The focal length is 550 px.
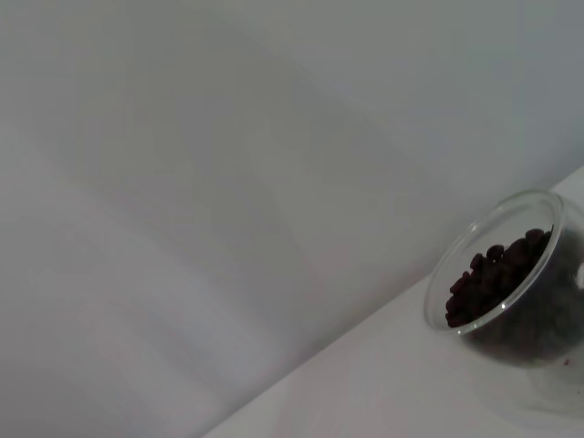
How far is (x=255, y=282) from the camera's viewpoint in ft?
2.100

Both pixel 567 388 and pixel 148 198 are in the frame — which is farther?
pixel 148 198

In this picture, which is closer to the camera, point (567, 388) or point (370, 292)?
point (567, 388)

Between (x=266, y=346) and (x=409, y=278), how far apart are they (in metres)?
0.214

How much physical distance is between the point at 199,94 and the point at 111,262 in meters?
0.249

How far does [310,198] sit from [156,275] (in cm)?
21.8

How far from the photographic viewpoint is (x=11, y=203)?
1.963 feet

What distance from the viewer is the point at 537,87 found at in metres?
0.453

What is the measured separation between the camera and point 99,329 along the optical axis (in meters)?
0.716

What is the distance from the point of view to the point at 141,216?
59.5cm

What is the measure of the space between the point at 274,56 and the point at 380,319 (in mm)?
311

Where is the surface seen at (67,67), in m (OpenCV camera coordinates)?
(-0.205, -0.136, 0.497)

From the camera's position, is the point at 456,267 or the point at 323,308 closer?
the point at 456,267

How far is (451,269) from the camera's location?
1.101 feet

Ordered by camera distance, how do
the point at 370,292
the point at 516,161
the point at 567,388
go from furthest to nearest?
the point at 370,292 → the point at 516,161 → the point at 567,388

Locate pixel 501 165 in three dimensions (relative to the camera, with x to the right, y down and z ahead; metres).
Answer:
(0.185, -0.050, 0.506)

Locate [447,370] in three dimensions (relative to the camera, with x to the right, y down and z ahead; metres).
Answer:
(0.120, 0.121, 0.446)

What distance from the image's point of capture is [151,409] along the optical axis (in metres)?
0.822

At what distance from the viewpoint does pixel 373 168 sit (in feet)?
1.722

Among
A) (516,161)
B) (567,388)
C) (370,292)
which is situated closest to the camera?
(567,388)

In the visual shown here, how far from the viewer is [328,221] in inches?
22.49

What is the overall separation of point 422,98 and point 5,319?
0.588m

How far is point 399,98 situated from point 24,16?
0.325 metres
